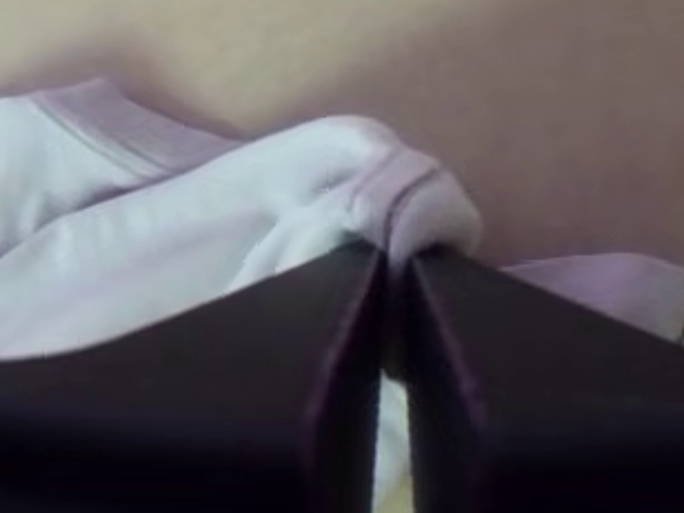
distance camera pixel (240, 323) Around 7.1 cm.
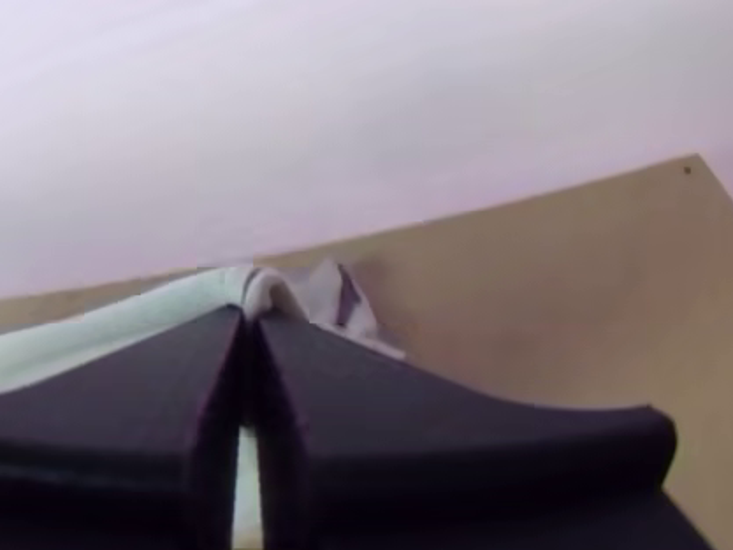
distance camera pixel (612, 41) Around 44.0 cm.
